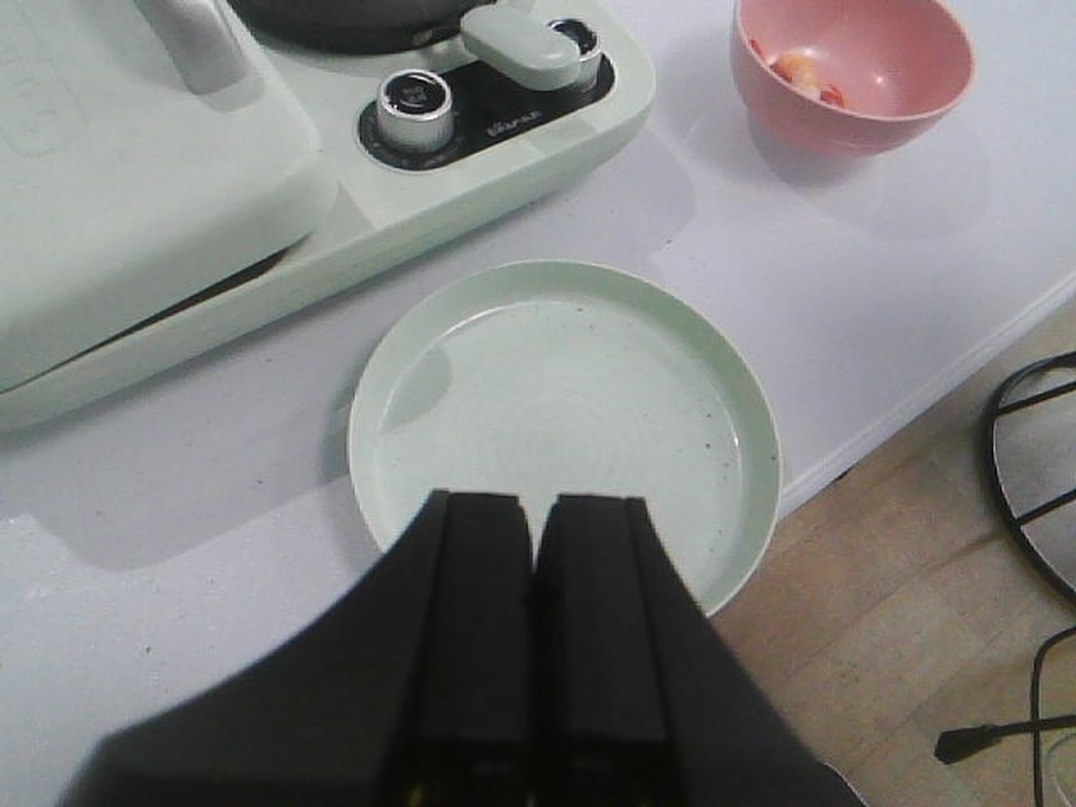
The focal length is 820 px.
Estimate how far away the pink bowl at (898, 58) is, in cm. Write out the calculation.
Physical size ≈ 12.9 cm
Edge pixels: (735, 77), (970, 77)
Apparent size = 970 - 735 = 235 px
Distance = focal length · physical size / apparent size = 820 · 12.9 / 235 = 45.0 cm
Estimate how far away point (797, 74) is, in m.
0.501
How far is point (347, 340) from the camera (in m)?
0.387
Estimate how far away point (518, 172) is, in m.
0.378
